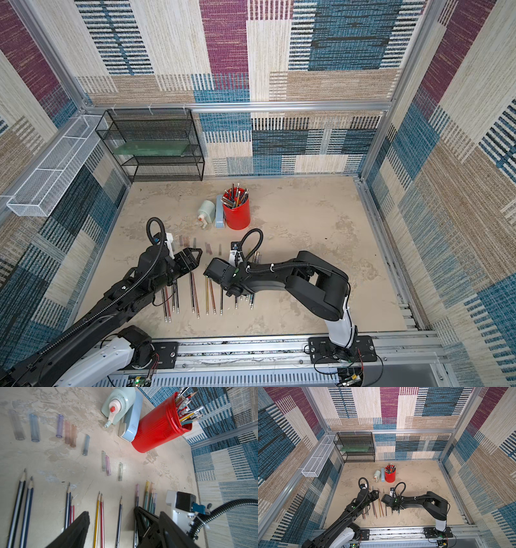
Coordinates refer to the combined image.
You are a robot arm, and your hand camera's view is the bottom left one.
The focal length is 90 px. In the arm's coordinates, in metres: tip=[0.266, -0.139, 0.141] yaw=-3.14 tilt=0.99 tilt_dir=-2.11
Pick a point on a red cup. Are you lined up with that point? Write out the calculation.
Red cup: pixel (157, 433)
Spot straight below the gripper: (87, 507)
Offset right in the image ≈ 0.133 m
Offset up in the image ≈ 0.175 m
Image right, in the arm's axes = (cos(yaw), sin(yaw)) = (cos(-3.14), sin(-3.14)) = (-1.000, -0.002)
Image up, in the arm's axes = (-sin(yaw), cos(yaw)) = (0.002, -1.000)
Move = offset right * image right + offset up * image up = 0.133 * (-1.000, -0.002) + 0.175 * (0.002, -1.000) = (-0.133, -0.175) m
Target = tip + move = (0.266, -0.139) + (-0.133, -0.175) = (0.133, -0.314) m
Distance to move = sqrt((-0.133)^2 + (-0.175)^2) = 0.220 m
Lined up (within 0.02 m)? 0.220 >= 0.02, so no
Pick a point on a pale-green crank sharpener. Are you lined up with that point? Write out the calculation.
Pale-green crank sharpener: pixel (121, 402)
Spot straight below the gripper: (87, 507)
Offset right in the image ≈ 0.023 m
Offset up in the image ≈ 0.217 m
Image right, in the arm's axes = (cos(yaw), sin(yaw)) = (cos(-3.14), sin(-3.14)) = (-1.000, -0.002)
Image up, in the arm's axes = (-sin(yaw), cos(yaw)) = (0.002, -1.000)
Move = offset right * image right + offset up * image up = 0.023 * (-1.000, -0.002) + 0.217 * (0.002, -1.000) = (-0.023, -0.217) m
Target = tip + move = (0.266, -0.139) + (-0.023, -0.217) = (0.243, -0.356) m
Distance to move = sqrt((-0.023)^2 + (-0.217)^2) = 0.218 m
Lined up (within 0.02 m)? 0.218 >= 0.02, so no
